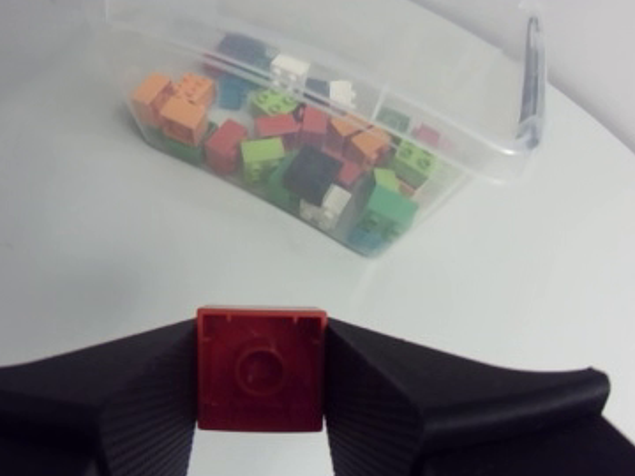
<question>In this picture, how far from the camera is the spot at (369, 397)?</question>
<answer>The depth is 6.3 centimetres.</answer>
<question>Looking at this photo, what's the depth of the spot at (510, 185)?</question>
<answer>Estimated at 36.4 centimetres.</answer>
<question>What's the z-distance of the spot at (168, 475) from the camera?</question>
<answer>6.6 centimetres or so.</answer>
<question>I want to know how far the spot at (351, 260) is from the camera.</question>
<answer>Roughly 30.5 centimetres.</answer>
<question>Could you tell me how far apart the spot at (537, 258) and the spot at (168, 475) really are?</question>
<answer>That's roughly 35.6 centimetres.</answer>
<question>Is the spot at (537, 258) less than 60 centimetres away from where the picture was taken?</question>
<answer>Yes.</answer>
